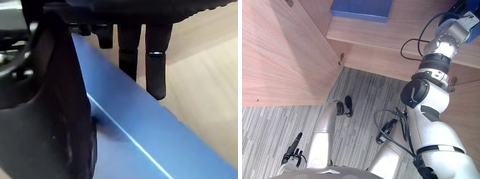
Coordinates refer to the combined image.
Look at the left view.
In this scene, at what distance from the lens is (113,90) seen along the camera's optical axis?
0.11 meters

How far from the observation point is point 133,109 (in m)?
0.10

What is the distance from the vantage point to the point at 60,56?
2.11 inches

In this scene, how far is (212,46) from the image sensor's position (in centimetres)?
35.6

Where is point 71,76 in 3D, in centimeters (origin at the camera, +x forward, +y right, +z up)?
(6.0, -1.5, 0.4)

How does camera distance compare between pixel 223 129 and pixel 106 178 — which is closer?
pixel 106 178

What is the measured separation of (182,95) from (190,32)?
4.40 inches

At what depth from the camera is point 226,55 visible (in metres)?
0.35

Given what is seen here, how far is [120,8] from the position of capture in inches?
2.38

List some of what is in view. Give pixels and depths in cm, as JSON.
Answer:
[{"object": "blue folder", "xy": [166, 166], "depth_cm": 9.1}]

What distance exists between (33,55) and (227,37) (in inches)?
14.65

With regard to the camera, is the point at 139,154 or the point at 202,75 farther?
the point at 202,75

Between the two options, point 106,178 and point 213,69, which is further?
point 213,69

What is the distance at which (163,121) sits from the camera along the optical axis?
0.10 meters

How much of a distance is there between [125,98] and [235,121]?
27.6cm

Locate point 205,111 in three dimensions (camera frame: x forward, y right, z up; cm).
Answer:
(33.6, 14.3, -3.5)

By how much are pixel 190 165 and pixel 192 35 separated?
0.894 ft

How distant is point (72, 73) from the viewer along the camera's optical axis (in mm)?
61
